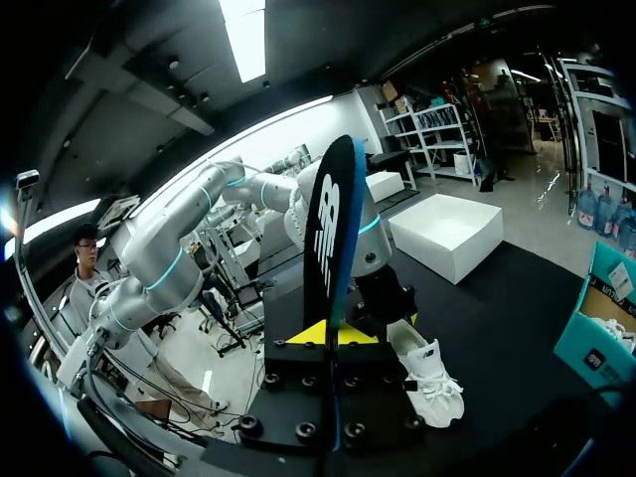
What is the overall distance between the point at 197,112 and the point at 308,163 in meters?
2.942

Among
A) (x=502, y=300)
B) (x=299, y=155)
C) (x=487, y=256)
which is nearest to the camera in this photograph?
(x=502, y=300)

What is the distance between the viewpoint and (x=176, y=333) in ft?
8.602

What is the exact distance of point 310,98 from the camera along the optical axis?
12.994ft

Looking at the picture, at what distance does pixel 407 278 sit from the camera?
0.715 meters

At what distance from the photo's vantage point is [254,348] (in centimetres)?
178.6

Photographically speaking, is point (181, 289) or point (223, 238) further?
point (223, 238)

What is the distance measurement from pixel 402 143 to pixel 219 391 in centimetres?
565.8

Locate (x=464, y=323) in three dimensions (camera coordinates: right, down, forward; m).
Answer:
(0.353, 0.212, 0.452)

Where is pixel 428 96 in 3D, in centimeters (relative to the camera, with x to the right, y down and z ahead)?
(161.9, -250.1, 261.0)

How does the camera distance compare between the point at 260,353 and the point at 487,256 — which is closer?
the point at 487,256

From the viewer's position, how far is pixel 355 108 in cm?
429.4

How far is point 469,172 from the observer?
2.844 m

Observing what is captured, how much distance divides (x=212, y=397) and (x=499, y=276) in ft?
7.493

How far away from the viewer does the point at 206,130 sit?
11.013 ft

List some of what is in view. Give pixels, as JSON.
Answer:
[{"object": "insole", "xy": [326, 229]}]

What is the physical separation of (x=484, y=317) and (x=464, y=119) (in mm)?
3312

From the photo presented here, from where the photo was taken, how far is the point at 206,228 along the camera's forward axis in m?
1.626
